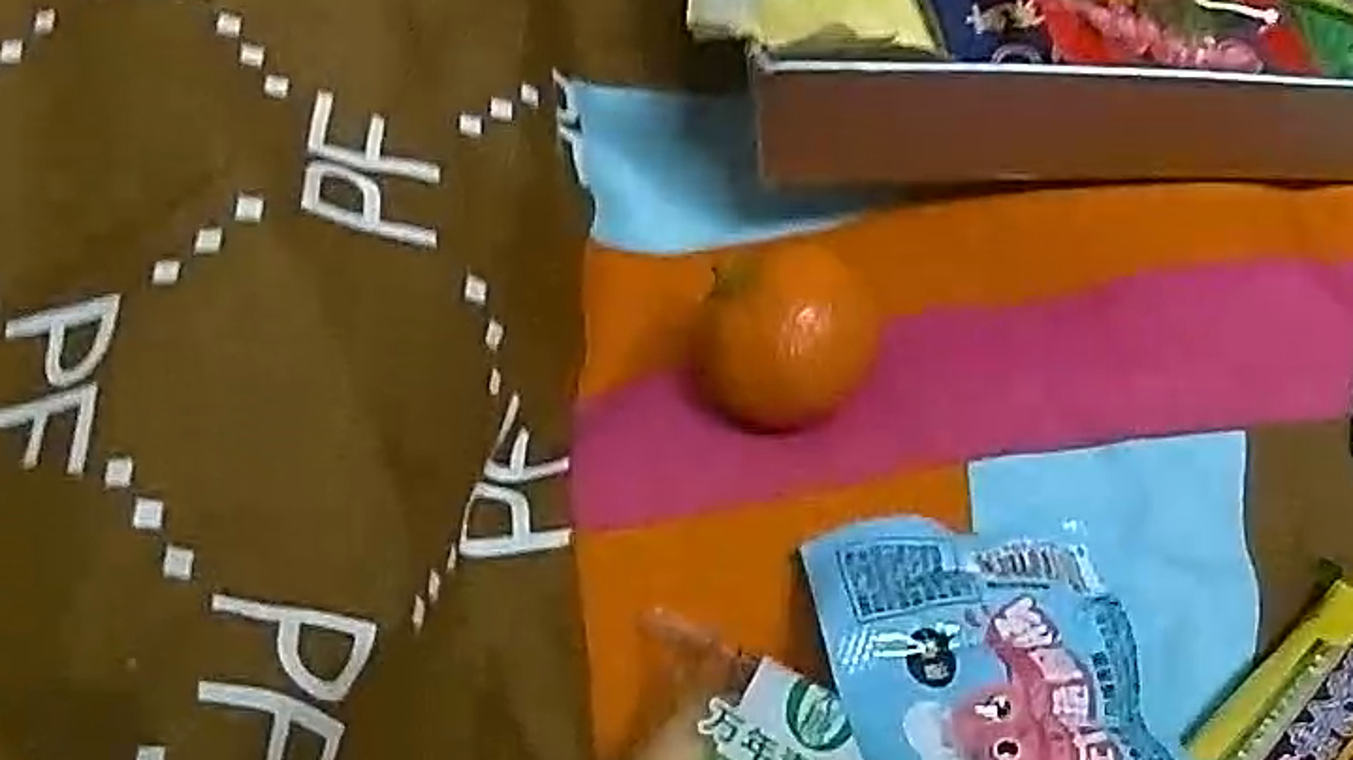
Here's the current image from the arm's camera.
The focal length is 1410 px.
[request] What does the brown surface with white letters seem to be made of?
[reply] Fabric
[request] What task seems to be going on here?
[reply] Possibly picking up or sorting food items
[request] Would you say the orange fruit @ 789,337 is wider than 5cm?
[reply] nope
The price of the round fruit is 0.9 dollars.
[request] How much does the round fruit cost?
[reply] The round fruit costs 0.9 dollars.
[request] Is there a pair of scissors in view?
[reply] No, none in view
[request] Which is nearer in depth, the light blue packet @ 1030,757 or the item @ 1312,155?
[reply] The light blue packet, it seems.
